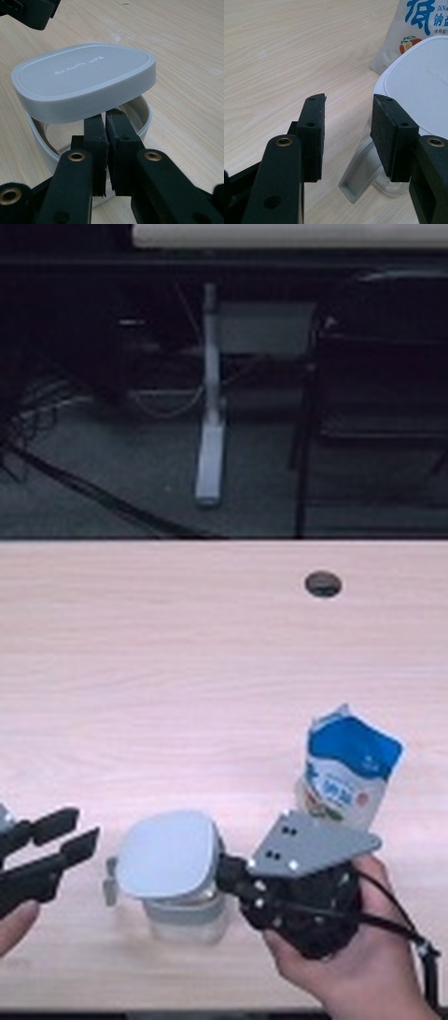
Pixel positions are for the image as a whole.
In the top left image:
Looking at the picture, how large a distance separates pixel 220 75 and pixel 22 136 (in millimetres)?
297

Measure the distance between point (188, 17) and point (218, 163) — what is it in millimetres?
328

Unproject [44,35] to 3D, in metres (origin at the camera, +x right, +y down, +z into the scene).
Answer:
(-0.125, -0.141, 0.362)

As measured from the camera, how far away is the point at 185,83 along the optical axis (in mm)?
308

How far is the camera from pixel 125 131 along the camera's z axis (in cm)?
8.2

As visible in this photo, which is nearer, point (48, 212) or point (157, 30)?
point (48, 212)

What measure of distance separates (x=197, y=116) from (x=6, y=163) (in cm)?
23.5

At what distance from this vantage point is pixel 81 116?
0.288 ft

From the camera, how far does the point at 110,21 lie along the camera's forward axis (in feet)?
1.351

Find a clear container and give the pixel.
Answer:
(44, 144)

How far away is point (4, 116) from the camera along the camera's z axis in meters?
0.243

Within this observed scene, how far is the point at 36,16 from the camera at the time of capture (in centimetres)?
13.8

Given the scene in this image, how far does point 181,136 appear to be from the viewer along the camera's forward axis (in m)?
0.248

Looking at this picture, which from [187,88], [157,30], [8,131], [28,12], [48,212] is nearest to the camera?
[48,212]

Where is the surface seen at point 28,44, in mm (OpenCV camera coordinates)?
(-148, -120, 343)

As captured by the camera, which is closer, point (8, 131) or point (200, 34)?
point (8, 131)

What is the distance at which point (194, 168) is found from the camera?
8.83 inches

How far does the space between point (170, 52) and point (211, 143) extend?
17.4 centimetres
